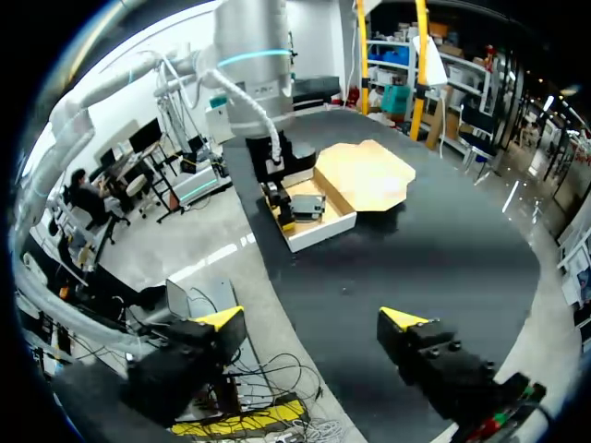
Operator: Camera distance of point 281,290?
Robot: 0.33 m from the camera.
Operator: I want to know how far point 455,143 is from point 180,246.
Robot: Best guess: 3.49 m.
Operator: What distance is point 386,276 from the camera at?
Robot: I'd say 0.33 m.
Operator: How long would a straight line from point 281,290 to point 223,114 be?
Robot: Straight line: 2.98 m.
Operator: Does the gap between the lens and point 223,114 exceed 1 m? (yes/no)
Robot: yes
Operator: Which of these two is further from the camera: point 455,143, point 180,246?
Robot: point 455,143
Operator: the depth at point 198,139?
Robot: 1.66 m.
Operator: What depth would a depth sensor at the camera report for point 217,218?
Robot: Its depth is about 1.54 m.
